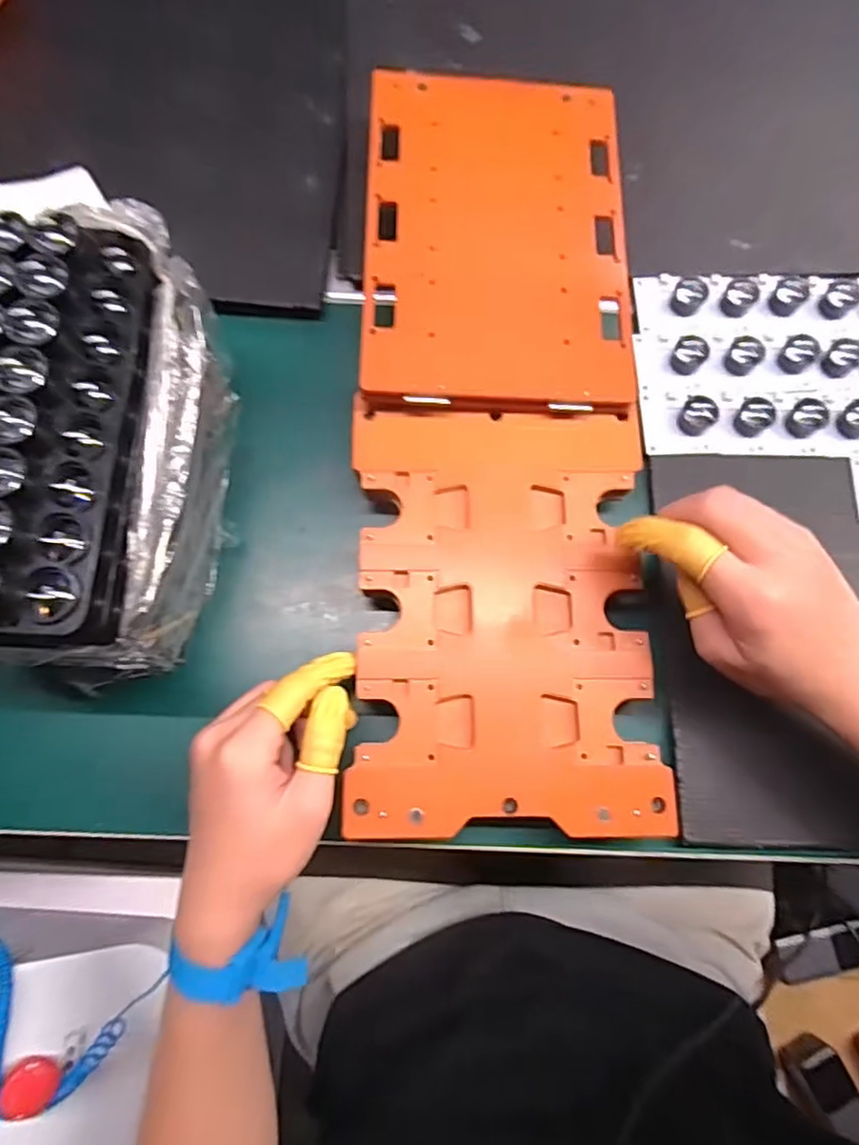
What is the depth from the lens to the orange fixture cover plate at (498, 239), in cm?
38.8
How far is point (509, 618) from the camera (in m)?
0.337
